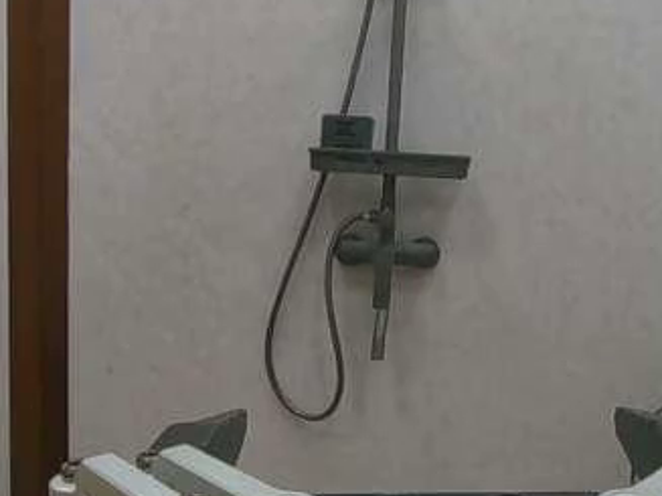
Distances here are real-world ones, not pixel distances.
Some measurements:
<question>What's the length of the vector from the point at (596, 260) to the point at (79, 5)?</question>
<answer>roughly 1.08 m</answer>
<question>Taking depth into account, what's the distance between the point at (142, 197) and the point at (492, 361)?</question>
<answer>Around 0.74 m, point to point.</answer>
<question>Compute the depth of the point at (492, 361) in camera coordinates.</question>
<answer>The camera is 1.50 m from the point at (492, 361).</answer>
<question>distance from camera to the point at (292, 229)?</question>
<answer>Approximately 1.52 m.</answer>
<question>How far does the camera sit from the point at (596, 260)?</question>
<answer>It's 1.46 m away.</answer>
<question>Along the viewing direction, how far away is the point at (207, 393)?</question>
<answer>Close to 1.58 m.</answer>
